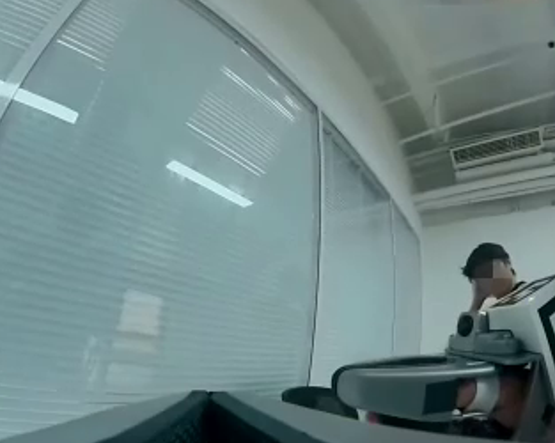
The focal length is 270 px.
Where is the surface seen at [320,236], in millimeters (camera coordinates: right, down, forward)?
(174, 60, 1121)

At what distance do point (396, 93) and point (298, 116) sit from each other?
6.028 feet

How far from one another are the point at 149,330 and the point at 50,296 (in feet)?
0.73

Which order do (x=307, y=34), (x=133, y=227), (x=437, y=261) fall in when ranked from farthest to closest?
(x=437, y=261) > (x=307, y=34) > (x=133, y=227)

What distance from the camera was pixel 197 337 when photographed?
22.95 inches

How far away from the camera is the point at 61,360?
0.33 metres

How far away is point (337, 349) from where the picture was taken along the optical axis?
43.58 inches

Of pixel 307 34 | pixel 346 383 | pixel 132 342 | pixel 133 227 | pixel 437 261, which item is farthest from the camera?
pixel 437 261

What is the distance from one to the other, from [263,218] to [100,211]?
1.653 ft

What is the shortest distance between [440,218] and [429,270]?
2.076 feet

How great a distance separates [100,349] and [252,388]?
1.541 feet

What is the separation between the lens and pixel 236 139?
0.84m

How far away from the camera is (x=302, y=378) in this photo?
885mm

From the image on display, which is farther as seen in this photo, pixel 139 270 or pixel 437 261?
pixel 437 261

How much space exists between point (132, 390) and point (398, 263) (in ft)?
6.66

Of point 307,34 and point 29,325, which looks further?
point 307,34

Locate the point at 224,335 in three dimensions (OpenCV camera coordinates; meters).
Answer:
(-0.130, 0.299, 0.648)

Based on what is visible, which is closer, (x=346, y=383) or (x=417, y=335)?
(x=346, y=383)

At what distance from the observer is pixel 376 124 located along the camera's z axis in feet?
7.53

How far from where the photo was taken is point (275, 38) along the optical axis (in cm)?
126.0

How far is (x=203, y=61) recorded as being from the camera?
0.80 meters

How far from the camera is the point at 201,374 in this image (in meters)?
0.57

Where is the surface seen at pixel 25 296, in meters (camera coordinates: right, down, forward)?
(-0.424, 0.119, 0.313)
